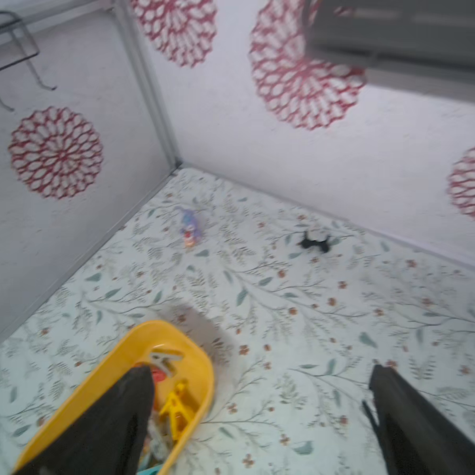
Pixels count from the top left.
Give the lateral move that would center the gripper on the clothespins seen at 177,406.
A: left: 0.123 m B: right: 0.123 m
A: left: 0.123 m
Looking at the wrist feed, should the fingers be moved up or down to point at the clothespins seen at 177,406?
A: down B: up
A: down
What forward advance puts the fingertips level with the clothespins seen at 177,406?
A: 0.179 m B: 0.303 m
A: 0.179 m
